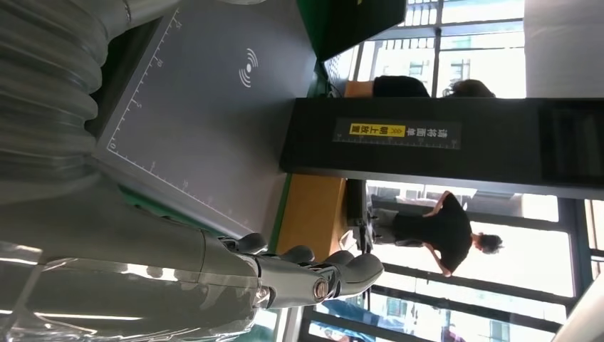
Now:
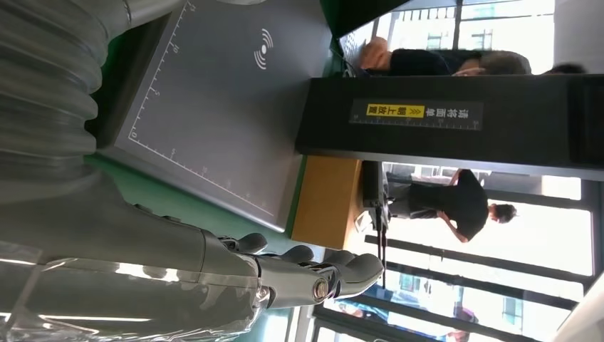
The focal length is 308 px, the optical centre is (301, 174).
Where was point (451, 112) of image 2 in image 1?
[430, 132]
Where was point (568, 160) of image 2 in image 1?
[540, 179]
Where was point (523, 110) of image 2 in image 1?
[498, 130]
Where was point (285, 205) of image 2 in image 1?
[268, 224]
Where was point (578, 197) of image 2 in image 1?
[556, 219]
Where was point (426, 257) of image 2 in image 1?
[412, 280]
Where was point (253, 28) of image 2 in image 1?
[239, 47]
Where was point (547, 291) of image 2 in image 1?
[532, 313]
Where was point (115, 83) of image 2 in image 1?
[95, 94]
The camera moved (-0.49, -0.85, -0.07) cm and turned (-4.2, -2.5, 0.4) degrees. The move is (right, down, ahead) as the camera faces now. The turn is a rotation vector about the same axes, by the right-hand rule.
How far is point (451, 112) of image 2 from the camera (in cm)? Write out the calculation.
Match in image 1: (430, 132)
Lens distortion: small
Without the rotation = (430, 132) rotated by (4.2, 2.5, -0.4) degrees = (448, 107)
Disparity in y = 107 - 112 = -5 px, too small to triangulate
Depth by eye ≈ 49.0 cm
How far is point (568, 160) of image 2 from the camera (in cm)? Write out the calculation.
Match in image 1: (540, 179)
Lens distortion: small
Without the rotation = (540, 179) rotated by (4.2, 2.5, -0.4) degrees = (563, 154)
Disparity in y = 154 - 160 = -6 px, too small to triangulate
Depth by eye ≈ 41.9 cm
